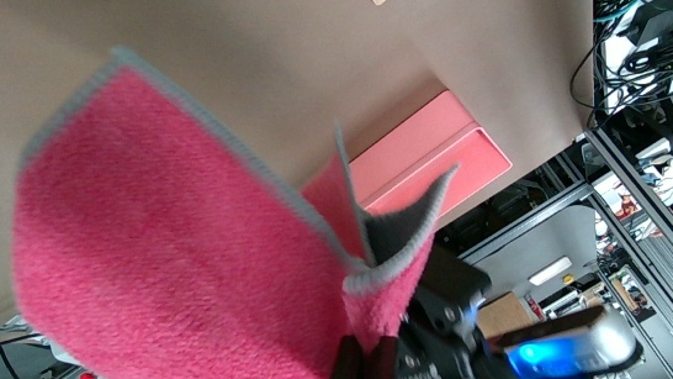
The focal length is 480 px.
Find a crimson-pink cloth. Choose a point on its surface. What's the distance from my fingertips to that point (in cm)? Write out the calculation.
Where the fingertips would meet: at (368, 364), depth ≈ 16.4 cm
Crimson-pink cloth: at (201, 283), depth ≈ 17.5 cm
Ahead = object depth - fingertip depth = 17.5 - 16.4 = 1.1 cm
Right of the fingertips ≈ -6.2 cm
Down from the fingertips ≈ -2.5 cm
Straight-line distance = √(ahead² + right² + down²) = √(1.1² + (-6.2)² + (-2.5)²) = 6.8 cm
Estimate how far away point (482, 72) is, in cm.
79.1
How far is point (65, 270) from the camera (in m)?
0.168
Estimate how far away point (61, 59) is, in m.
0.450
